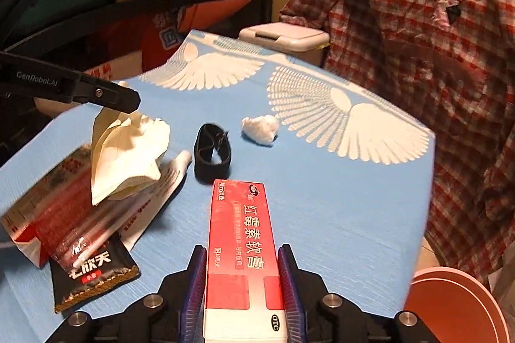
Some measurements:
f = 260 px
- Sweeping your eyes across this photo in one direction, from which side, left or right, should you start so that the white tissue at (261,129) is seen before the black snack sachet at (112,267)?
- right
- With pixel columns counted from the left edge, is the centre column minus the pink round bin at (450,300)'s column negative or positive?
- negative
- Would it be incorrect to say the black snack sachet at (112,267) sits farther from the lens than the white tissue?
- yes
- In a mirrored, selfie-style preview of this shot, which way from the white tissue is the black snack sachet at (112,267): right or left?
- right
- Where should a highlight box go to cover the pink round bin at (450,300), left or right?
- right
